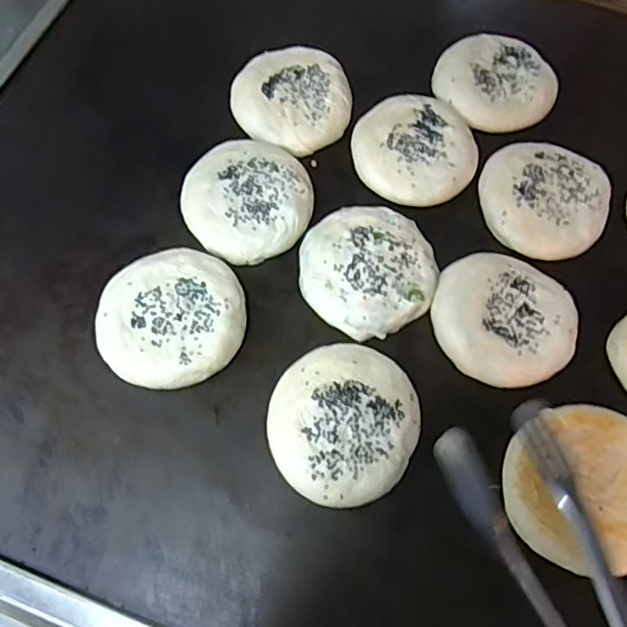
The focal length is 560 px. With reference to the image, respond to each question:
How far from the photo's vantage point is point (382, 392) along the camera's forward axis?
450 millimetres

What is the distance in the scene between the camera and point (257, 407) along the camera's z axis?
1.534ft

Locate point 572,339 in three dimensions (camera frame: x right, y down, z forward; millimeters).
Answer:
(220, 22, 479)

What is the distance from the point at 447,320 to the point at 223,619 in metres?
0.290

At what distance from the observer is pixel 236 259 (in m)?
0.510

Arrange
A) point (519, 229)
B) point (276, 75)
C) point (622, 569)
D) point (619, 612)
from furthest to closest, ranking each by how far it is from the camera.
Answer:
1. point (276, 75)
2. point (519, 229)
3. point (622, 569)
4. point (619, 612)

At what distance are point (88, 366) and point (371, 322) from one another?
0.798 feet

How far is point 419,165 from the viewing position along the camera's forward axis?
1.773ft

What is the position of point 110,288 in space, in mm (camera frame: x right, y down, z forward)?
(-174, -21, 483)

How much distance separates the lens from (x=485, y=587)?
41.2 centimetres

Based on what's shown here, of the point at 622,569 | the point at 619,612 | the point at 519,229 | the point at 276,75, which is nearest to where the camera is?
the point at 619,612

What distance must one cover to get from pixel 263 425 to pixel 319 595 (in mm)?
132

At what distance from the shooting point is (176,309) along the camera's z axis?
1.554ft

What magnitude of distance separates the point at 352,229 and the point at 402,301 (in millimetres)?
80

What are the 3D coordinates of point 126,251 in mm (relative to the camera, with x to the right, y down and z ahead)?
(-171, -56, 516)

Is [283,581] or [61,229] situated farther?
[61,229]

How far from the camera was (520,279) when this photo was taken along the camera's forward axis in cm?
49.6

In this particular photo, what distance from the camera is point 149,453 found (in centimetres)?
45.3

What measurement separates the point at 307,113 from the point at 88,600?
0.461 meters

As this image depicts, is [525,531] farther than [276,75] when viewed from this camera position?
No

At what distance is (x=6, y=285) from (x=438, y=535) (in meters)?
0.421

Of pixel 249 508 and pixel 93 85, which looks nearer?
pixel 249 508

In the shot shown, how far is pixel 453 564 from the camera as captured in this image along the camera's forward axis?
418 millimetres
